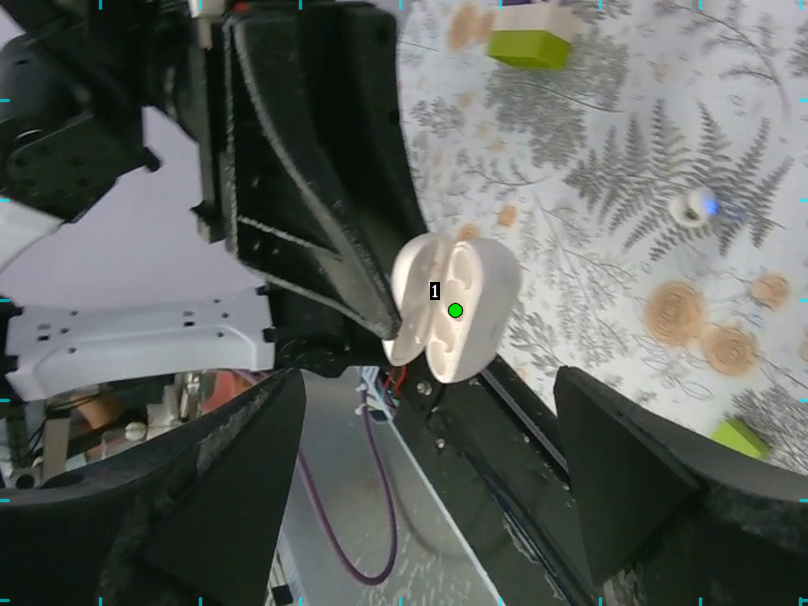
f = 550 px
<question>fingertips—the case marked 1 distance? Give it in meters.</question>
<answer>Straight-line range from the fingertips to the case marked 1: 0.063 metres.</answer>
